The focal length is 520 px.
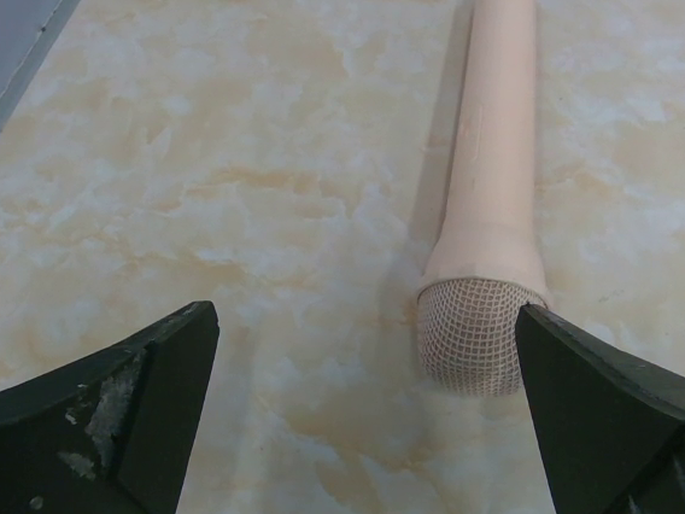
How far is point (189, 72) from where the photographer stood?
28.9 cm

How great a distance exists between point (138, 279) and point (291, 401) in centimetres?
8.9

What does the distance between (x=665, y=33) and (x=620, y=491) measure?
0.28m

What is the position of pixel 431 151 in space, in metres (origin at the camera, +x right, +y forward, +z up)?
(0.044, 0.254, 0.052)

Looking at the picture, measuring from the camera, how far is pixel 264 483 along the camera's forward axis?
19.3 cm

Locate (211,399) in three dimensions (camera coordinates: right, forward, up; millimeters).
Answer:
(-51, 208, -56)

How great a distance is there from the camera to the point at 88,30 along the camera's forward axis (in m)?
0.31

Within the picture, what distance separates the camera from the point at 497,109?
0.716 feet

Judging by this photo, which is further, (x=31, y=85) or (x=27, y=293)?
(x=31, y=85)

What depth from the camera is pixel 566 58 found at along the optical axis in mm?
275

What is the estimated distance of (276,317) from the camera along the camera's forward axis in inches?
8.71

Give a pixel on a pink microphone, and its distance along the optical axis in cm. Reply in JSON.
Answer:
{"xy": [486, 203], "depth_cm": 19.3}

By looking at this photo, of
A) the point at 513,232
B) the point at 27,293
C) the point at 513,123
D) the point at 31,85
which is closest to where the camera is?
the point at 513,232

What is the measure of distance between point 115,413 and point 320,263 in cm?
14.3

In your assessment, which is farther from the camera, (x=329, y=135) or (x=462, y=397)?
(x=329, y=135)

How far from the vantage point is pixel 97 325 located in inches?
8.89

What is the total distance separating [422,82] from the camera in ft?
0.90

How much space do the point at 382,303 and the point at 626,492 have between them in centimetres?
14.1
